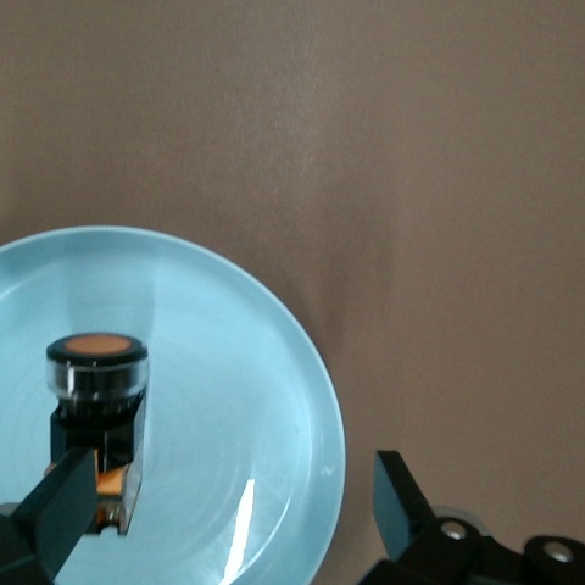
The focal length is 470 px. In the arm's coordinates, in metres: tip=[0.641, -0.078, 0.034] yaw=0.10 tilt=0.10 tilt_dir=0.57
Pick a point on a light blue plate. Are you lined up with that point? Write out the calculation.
Light blue plate: pixel (240, 500)
Where the gripper would land: (232, 441)
Offset right in the image ≈ 0.002 m
Offset up in the image ≈ -0.025 m
Image right, in the arm's axes = (cos(yaw), sin(yaw)) = (cos(0.10), sin(0.10)) = (0.995, 0.100)
Image up, in the arm's axes = (-sin(yaw), cos(yaw)) = (-0.100, 0.995)
Move = offset right × image right + offset up × image up = 0.002 × (0.995, 0.100) + (-0.025) × (-0.100, 0.995) = (0.004, -0.025) m
New position = tip + move = (0.641, -0.078) + (0.004, -0.025) = (0.645, -0.103) m
Length of the move = √(0.004² + (-0.025)²) = 0.025 m
Lined up (within 0.02 m)? 0.025 ≥ 0.02, so no
